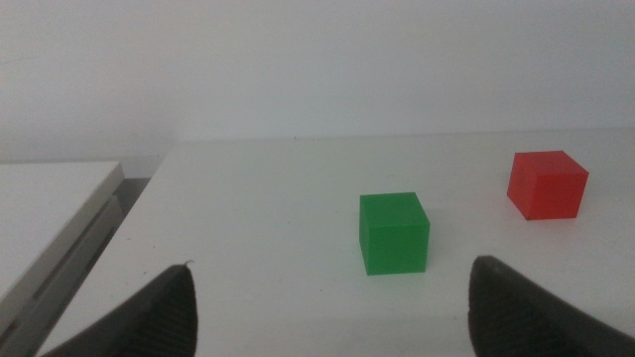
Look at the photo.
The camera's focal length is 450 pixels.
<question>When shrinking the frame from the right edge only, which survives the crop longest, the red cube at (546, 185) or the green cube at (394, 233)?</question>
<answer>the green cube</answer>
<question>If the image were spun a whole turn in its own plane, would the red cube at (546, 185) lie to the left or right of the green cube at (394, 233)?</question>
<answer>right</answer>
